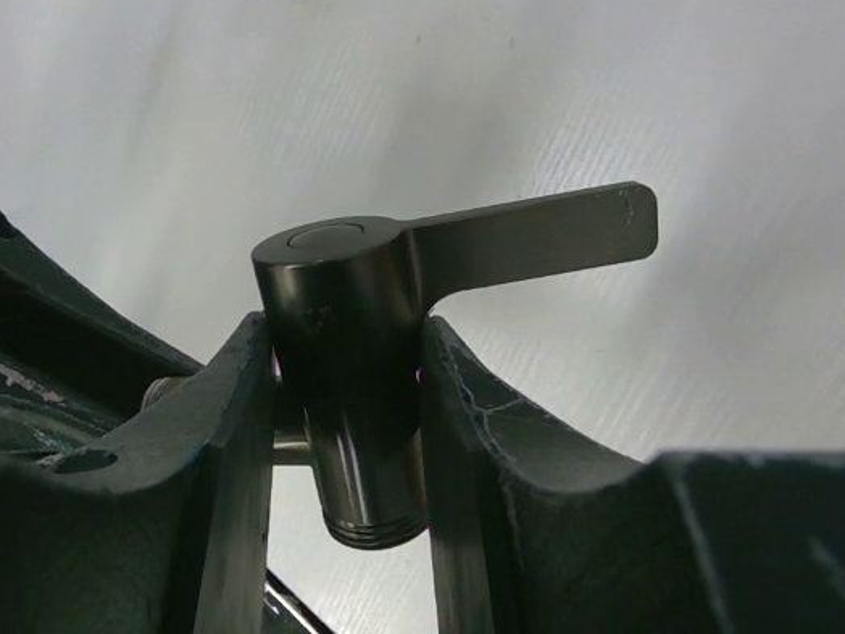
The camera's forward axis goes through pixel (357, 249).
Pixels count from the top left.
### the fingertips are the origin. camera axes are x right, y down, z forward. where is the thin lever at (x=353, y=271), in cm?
(0.1, -1.3, -2.5)

